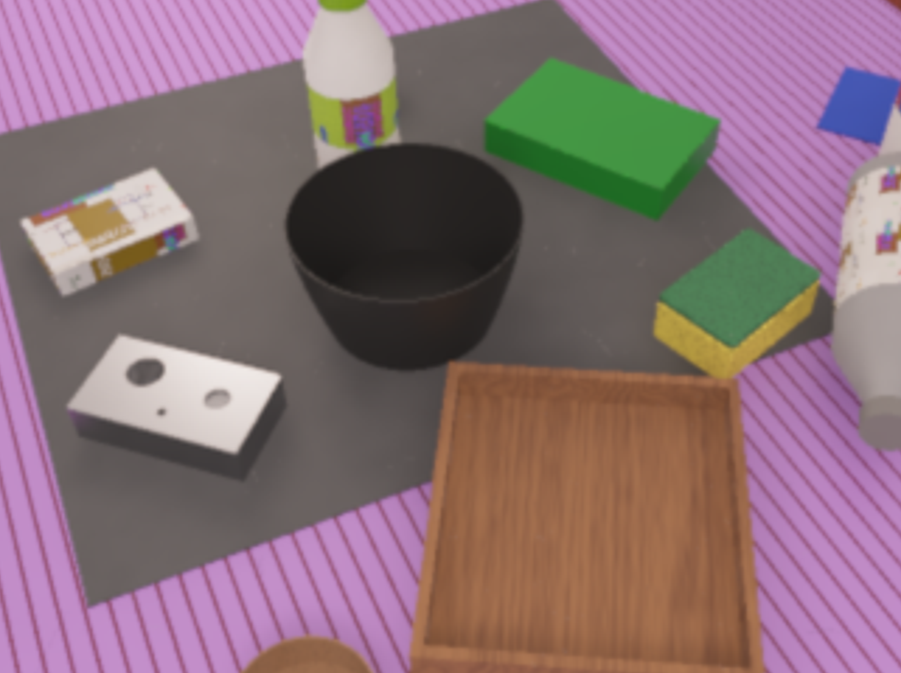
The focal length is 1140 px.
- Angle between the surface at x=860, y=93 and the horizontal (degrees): 0 deg
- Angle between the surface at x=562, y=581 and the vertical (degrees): 90 deg
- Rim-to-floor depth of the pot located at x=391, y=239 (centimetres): 7.2 cm
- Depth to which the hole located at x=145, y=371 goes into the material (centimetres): 1.7 cm
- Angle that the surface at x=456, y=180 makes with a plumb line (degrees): 11 deg
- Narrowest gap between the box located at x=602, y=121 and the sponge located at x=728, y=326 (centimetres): 6.5 cm
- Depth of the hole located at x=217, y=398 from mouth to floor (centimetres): 0.5 cm
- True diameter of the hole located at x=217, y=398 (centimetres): 1.5 cm
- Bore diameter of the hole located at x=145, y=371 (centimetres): 2.2 cm
